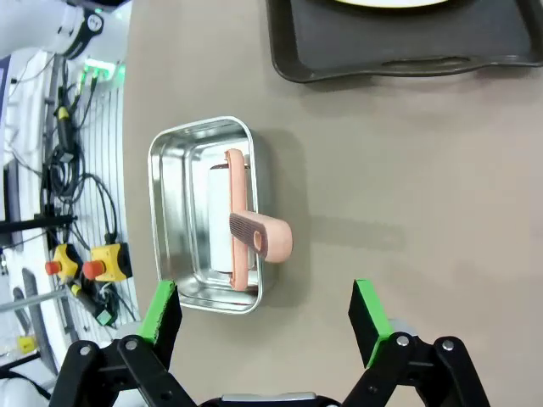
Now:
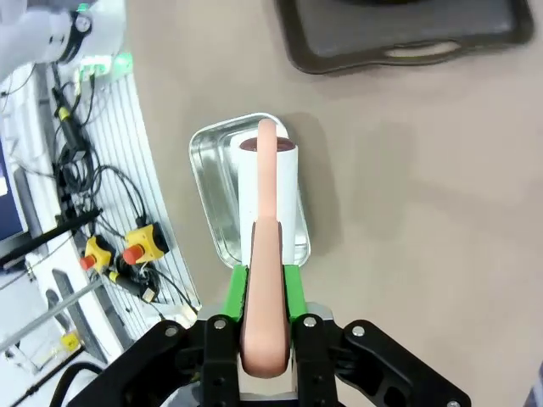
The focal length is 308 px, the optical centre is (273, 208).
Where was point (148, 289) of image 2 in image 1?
[105, 311]
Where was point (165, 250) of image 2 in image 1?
[128, 274]
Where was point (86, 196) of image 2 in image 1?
[67, 201]
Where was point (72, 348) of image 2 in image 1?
[26, 352]
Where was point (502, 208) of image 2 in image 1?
[511, 268]
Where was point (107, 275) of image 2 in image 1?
[70, 286]
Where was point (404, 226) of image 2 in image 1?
[384, 281]
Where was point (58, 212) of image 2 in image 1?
[38, 211]
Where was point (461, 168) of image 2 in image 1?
[464, 213]
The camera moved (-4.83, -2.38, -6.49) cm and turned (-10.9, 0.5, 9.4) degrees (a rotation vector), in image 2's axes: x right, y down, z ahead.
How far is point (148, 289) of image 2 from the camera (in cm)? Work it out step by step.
In image 1: (105, 311)
Lens distortion: too large to triangulate
Depth by eye ~ 73.1 cm
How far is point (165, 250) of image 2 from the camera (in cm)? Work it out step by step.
In image 1: (128, 274)
Lens distortion: too large to triangulate
Depth by eye ~ 70.1 cm
